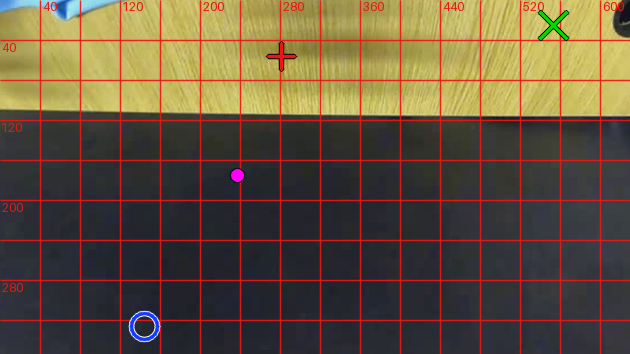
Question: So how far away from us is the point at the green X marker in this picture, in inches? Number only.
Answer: 9

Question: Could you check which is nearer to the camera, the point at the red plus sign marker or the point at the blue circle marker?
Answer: point at the blue circle marker

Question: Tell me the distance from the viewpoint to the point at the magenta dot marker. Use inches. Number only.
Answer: 11

